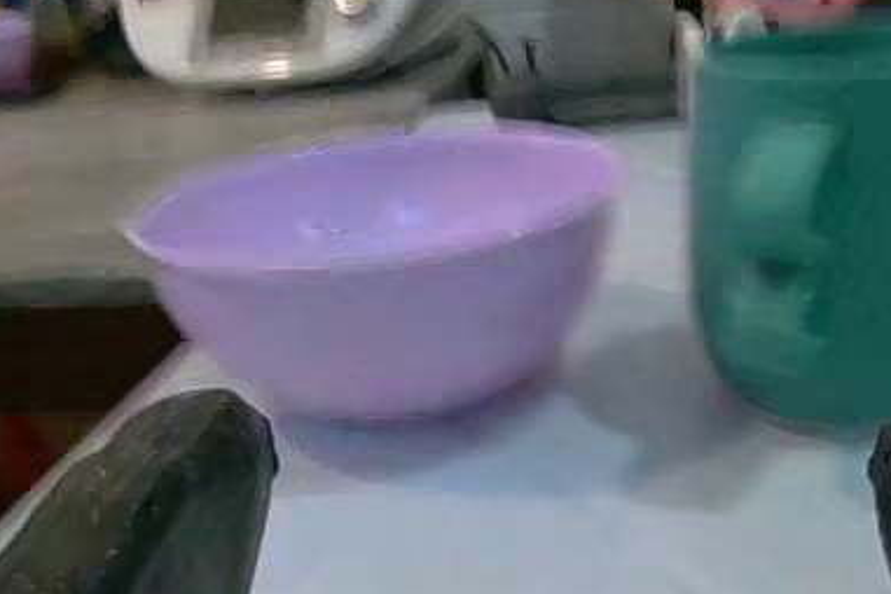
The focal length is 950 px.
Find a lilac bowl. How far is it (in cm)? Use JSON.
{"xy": [389, 277], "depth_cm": 21.6}
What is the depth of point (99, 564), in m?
0.066
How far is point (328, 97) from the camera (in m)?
0.755
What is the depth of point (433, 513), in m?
0.234
